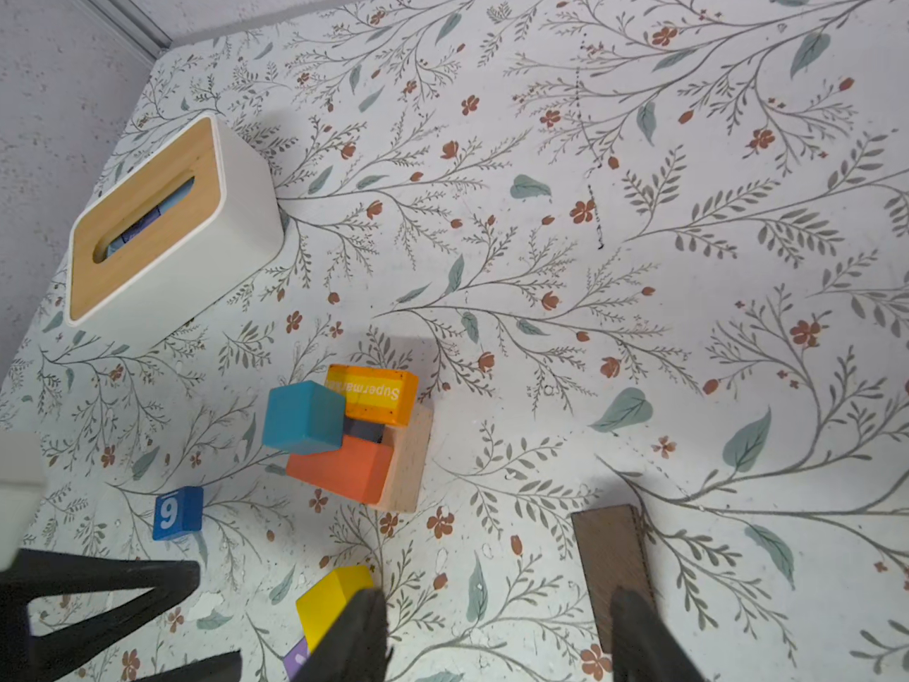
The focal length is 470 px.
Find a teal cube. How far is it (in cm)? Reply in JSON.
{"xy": [302, 424], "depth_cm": 24.3}
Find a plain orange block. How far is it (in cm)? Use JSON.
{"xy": [350, 472], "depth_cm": 25.8}
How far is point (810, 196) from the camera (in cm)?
25.6
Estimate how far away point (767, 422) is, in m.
0.23
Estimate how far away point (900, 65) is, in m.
0.26
